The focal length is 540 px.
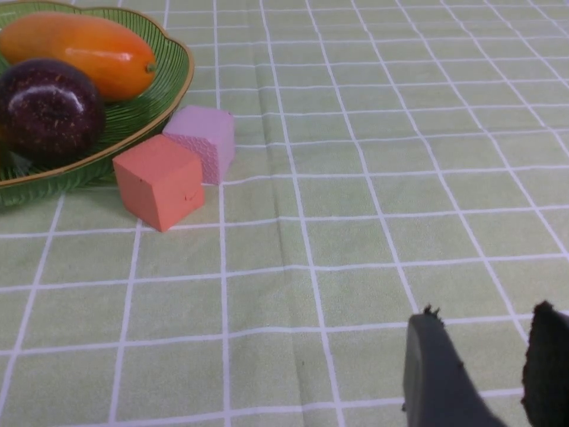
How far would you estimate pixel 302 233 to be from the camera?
1.097 ft

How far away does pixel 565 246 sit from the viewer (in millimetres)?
336

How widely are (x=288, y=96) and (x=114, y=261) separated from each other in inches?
8.82

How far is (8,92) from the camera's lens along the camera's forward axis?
318mm

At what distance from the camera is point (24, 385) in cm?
24.9

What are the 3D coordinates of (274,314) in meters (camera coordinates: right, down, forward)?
(-0.006, 0.054, 0.286)

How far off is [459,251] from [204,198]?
0.163 metres

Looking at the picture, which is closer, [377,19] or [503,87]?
[503,87]

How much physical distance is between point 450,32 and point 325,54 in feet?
0.477

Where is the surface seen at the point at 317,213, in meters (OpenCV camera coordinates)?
(0.022, 0.000, 0.350)

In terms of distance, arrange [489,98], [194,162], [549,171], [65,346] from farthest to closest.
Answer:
[489,98], [549,171], [194,162], [65,346]

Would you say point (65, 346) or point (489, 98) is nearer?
point (65, 346)

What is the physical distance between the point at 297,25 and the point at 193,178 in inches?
12.25

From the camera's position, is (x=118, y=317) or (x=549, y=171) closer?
(x=118, y=317)

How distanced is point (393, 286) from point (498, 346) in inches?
2.42

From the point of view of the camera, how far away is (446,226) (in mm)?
345

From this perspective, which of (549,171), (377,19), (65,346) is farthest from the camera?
(377,19)

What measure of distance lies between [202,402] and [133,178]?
138 mm

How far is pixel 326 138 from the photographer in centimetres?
41.7

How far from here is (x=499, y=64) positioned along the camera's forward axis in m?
0.521

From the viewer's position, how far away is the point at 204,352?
0.876ft

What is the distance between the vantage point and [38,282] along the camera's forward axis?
0.296 m

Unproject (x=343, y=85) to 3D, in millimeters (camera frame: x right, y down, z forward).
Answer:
(53, -114, 483)
